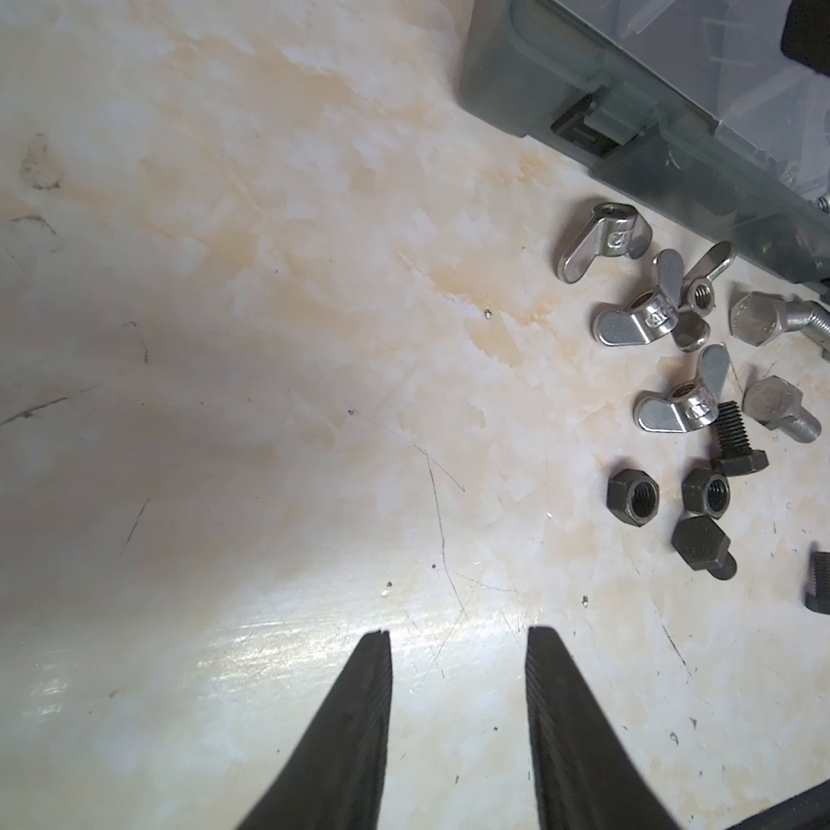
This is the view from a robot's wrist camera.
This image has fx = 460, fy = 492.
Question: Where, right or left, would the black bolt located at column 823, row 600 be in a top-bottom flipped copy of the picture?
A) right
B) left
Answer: A) right

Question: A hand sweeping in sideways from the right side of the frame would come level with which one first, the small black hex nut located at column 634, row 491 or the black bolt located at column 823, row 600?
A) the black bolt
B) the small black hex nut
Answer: A) the black bolt

